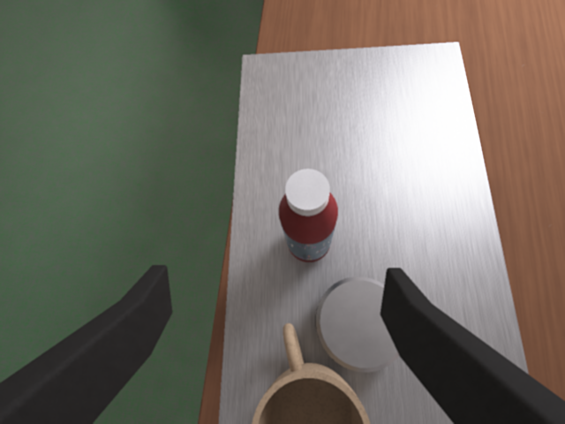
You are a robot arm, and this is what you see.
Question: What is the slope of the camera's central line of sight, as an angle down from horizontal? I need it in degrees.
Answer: ~71 deg

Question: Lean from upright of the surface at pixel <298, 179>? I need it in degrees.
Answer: ~90 deg

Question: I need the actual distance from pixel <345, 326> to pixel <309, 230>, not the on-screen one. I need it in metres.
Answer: ~0.113 m

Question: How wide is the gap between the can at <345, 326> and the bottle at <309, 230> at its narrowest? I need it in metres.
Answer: ~0.031 m

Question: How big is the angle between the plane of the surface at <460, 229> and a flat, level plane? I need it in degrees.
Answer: ~0 deg

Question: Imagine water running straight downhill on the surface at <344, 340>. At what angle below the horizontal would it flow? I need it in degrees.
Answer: ~0 deg

